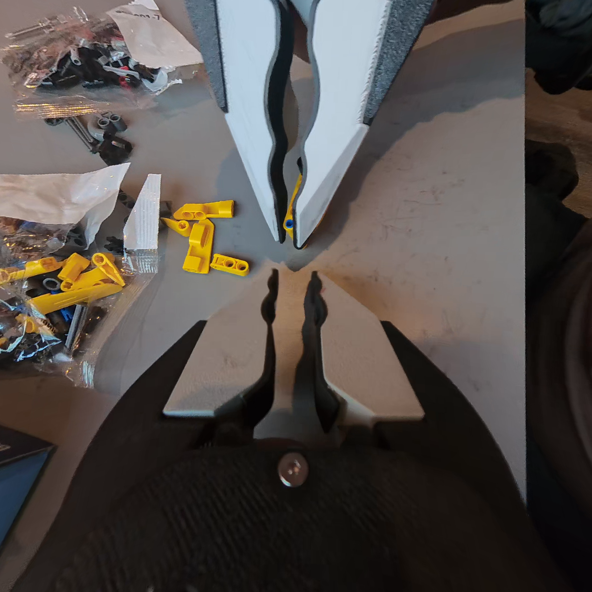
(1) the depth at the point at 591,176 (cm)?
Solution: approximately 108.3 centimeters
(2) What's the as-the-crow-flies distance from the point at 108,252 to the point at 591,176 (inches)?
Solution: approximately 69.1 inches
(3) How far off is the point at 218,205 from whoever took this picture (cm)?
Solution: approximately 16.7 centimeters
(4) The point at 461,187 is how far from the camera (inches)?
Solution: approximately 7.4 inches
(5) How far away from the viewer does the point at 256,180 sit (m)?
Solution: approximately 0.123 meters
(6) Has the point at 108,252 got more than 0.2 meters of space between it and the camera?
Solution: no
